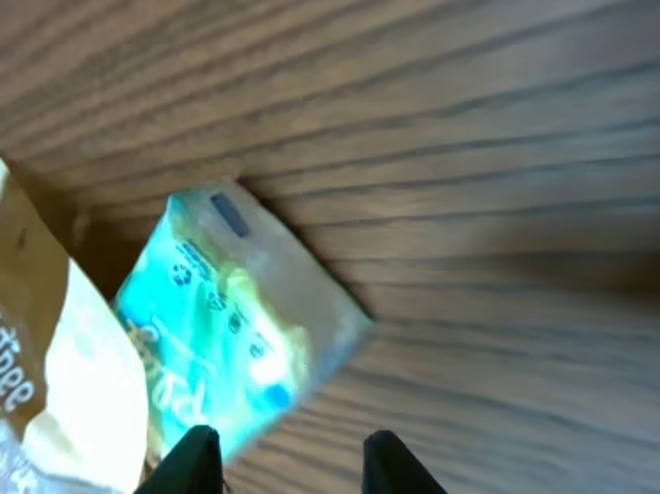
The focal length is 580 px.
**Question:** Let me know whether the teal pack exceeds 8 cm in width. Yes or no?
**Answer:** no

**Question:** I want to know how far the packet at pixel (41, 376) is from the teal pack at pixel (241, 319).
**Answer:** ~7.5 cm

**Question:** How far is the teal pack from me, looking through this camera?
**Answer:** ~12.0 cm

